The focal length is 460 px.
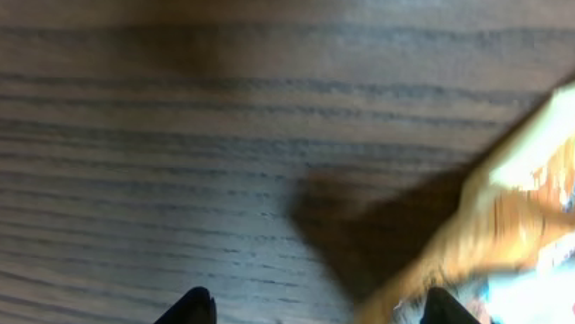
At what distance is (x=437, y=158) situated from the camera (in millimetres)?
133

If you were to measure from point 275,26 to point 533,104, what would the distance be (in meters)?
0.076

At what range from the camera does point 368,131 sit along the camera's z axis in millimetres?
130

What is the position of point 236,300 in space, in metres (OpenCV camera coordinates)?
(-0.017, 0.046, 0.153)

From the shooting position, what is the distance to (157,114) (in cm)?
12.7

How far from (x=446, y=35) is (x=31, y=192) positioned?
4.92 inches

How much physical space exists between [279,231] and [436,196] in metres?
0.049

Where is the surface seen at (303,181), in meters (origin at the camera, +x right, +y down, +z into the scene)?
(0.005, 0.006, 0.135)

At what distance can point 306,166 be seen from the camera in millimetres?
134

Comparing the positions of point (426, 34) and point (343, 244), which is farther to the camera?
point (343, 244)

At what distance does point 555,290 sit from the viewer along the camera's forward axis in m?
0.136

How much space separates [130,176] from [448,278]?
10.2 cm

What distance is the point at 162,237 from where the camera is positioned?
0.143 meters

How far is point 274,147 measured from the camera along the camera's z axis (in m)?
0.131

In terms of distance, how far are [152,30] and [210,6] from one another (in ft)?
0.053

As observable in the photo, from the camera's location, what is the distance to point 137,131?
129 mm

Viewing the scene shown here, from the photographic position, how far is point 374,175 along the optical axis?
0.443 feet

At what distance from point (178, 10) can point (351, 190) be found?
0.069 m

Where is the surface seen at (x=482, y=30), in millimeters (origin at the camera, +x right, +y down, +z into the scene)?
(52, -35, 118)

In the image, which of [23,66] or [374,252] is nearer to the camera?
[23,66]
